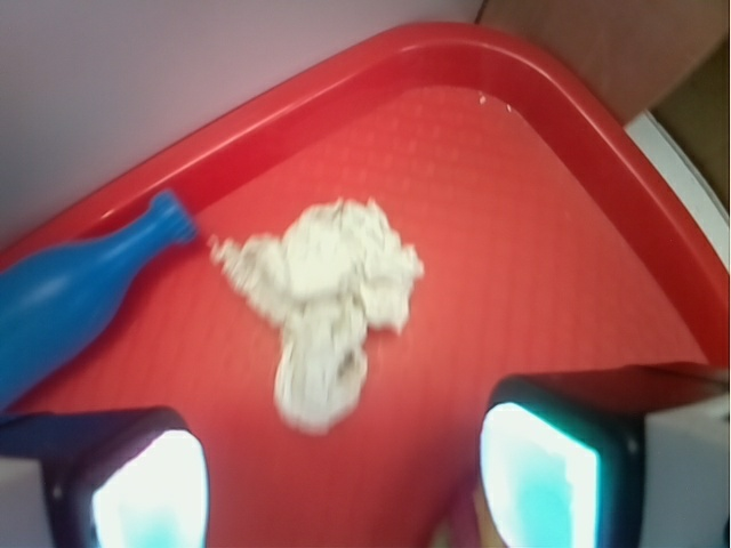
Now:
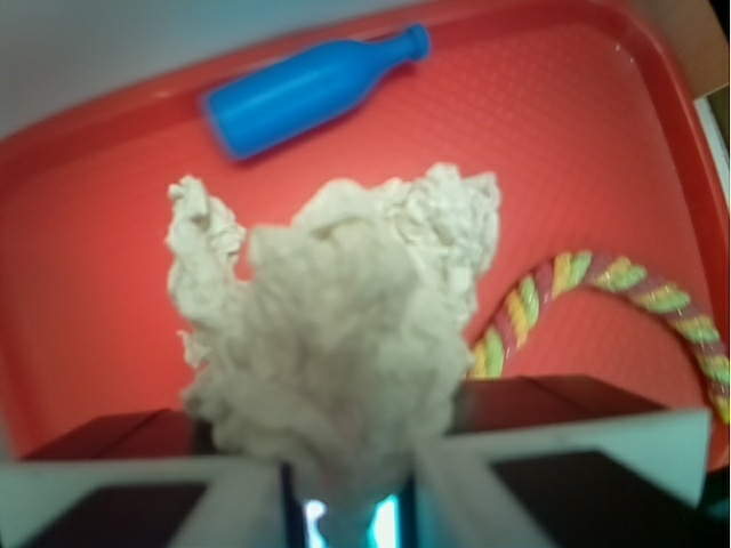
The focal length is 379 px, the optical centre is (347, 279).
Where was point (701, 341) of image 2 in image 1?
out of view
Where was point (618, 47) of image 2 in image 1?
[483, 98]
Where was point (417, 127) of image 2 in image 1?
[212, 330]
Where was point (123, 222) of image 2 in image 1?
out of view
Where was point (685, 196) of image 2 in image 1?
[667, 275]
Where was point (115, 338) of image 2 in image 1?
out of view
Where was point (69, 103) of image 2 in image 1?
out of view
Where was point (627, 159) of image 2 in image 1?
[556, 257]
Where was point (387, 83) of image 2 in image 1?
[152, 279]
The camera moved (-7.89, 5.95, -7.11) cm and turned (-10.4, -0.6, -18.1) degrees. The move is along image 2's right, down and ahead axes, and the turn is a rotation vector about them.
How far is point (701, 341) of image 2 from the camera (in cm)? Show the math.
In image 1: out of view, so can't triangulate
Depth ~ 18.6 cm
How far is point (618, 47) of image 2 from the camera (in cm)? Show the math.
In image 1: (483, 98)
Lens distortion: too large to triangulate
Depth ~ 19.7 cm
